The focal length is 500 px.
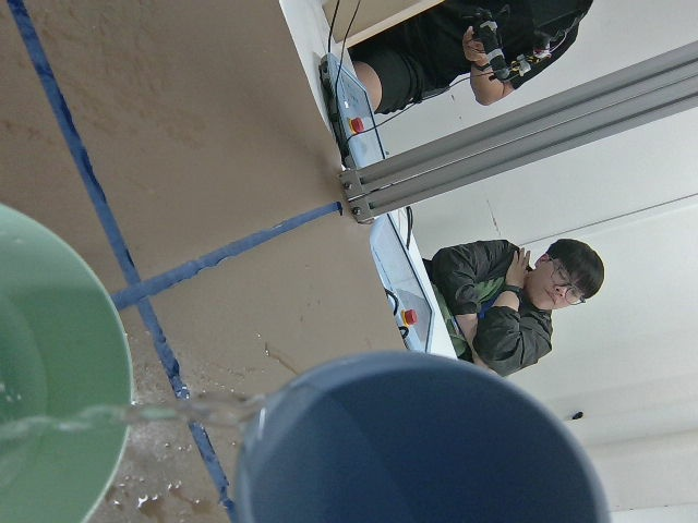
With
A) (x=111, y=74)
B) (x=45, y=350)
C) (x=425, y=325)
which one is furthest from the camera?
(x=425, y=325)

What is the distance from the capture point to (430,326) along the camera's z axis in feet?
3.56

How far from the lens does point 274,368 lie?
0.38m

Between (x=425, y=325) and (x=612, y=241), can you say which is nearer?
(x=425, y=325)

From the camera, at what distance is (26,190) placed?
234mm

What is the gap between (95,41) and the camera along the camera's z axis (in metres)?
0.31

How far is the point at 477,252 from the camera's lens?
5.289ft

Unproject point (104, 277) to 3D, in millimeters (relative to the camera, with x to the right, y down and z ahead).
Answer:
(-127, 9, 260)

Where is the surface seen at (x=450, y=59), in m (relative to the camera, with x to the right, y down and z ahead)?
(0.302, -0.603, 1.514)

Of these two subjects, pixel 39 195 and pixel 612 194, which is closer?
pixel 39 195

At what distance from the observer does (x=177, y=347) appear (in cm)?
29.3

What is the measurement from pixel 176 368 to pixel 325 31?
1042 millimetres

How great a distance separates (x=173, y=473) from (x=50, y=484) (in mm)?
89

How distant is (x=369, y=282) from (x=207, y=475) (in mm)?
360

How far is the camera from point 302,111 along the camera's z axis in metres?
0.58

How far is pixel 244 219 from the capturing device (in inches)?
15.78

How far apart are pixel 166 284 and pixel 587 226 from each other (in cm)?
238.0

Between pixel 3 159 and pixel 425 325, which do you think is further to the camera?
pixel 425 325

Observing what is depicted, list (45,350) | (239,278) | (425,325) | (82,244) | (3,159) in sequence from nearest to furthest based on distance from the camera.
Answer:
(45,350), (3,159), (82,244), (239,278), (425,325)

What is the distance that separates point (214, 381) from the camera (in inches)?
12.32

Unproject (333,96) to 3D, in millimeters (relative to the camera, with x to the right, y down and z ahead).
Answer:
(-34, -322, 993)

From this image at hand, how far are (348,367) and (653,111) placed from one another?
1.487ft

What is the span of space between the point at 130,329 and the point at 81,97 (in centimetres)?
13.3
